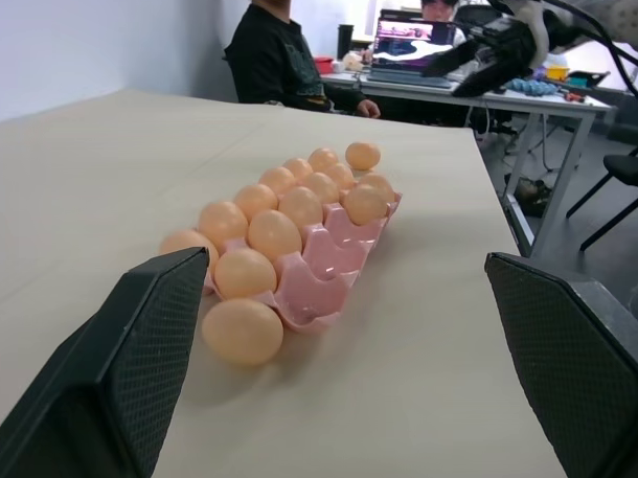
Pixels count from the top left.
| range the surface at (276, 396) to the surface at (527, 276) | 176 millimetres |
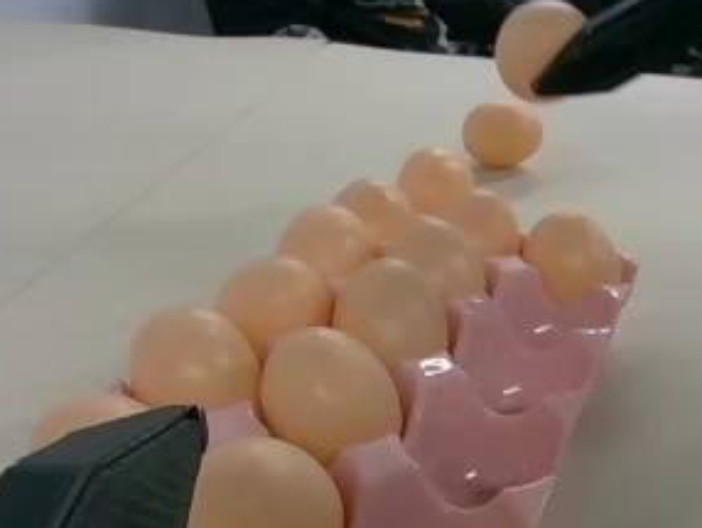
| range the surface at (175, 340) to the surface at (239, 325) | 24 millimetres |
